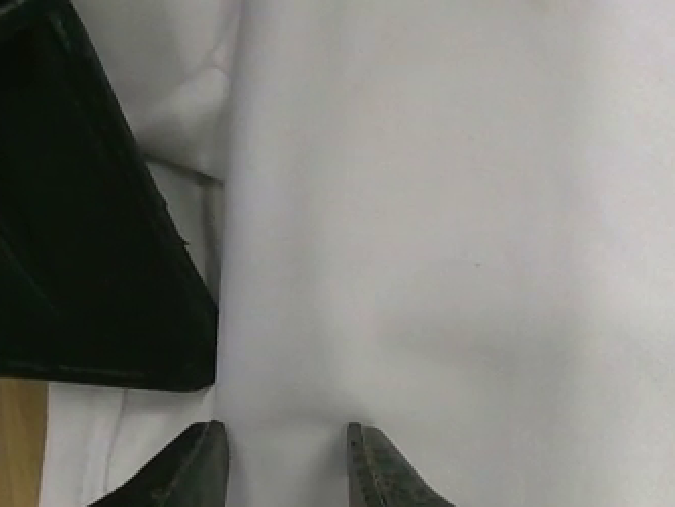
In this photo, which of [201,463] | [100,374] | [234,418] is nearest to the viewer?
[201,463]

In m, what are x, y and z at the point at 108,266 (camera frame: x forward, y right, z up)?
(0.132, -0.038, -0.002)

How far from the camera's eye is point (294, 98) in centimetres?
16.5

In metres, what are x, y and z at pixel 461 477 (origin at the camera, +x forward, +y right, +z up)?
(0.175, 0.028, -0.051)

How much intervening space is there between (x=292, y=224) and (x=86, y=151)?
50 millimetres

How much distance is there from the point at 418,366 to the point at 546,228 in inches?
1.63

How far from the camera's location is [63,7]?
110 mm

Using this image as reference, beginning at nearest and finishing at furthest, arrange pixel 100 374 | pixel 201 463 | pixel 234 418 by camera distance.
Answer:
pixel 201 463 < pixel 100 374 < pixel 234 418

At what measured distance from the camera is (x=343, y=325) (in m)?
0.17

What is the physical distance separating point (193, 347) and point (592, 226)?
91 mm

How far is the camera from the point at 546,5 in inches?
6.84

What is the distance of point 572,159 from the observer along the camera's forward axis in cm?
17.7

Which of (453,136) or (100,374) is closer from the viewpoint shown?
(100,374)

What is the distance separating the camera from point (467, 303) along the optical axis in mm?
174

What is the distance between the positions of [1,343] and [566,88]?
125mm

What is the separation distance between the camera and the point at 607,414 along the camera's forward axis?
178 mm

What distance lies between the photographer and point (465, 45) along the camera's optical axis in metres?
0.17

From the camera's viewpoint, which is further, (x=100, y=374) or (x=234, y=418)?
(x=234, y=418)

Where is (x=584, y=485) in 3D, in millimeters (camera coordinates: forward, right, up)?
(178, 57, -53)

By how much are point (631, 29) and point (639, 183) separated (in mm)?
32

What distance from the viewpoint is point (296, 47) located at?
0.16 m

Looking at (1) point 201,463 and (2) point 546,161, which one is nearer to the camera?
(1) point 201,463
